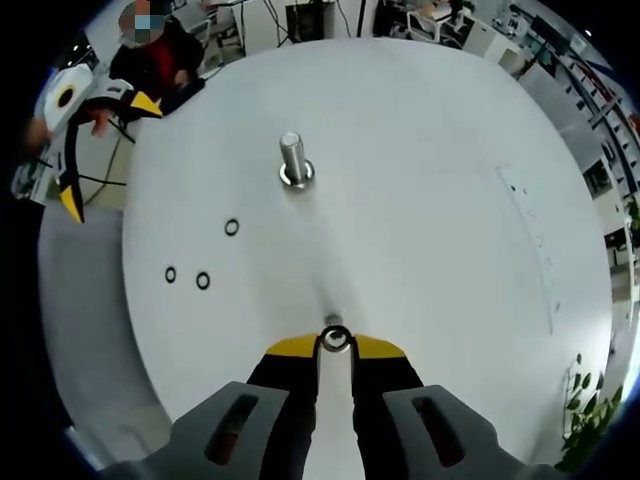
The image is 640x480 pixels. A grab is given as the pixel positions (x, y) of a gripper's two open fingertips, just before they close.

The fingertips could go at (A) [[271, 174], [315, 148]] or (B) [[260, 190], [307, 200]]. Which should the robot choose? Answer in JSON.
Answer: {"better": "A", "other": "misses"}

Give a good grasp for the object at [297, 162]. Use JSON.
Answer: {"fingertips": [[273, 167], [316, 157]]}

